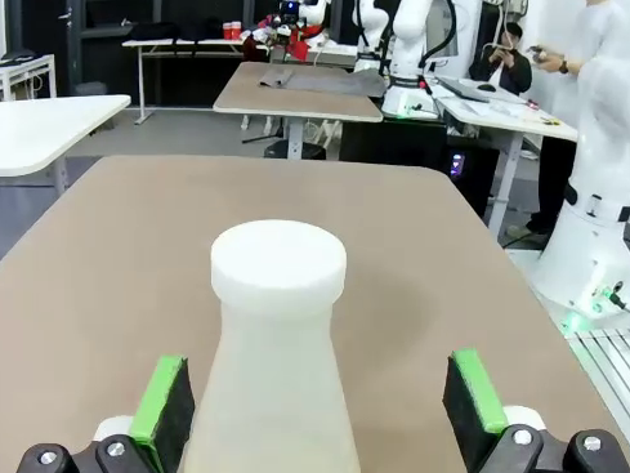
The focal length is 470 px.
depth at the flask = 17 cm
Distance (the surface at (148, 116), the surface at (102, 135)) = 70 cm
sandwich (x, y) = sandwich not found
